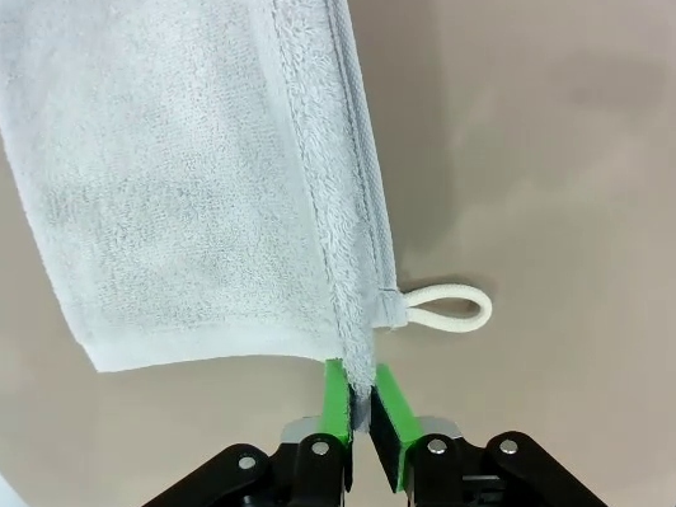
Of the surface at column 402, row 452 and the surface at column 488, row 355, the one in front from the camera's view is the surface at column 402, row 452.
The surface at column 20, row 422 is at a depth of 27cm.
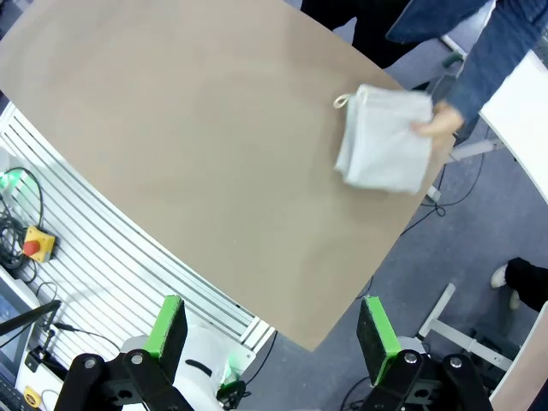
Of the surface at column 420, row 206 and the surface at column 102, row 336, the one in front from the camera's view is the surface at column 102, row 336.
The surface at column 51, row 109 is at a depth of 56cm.
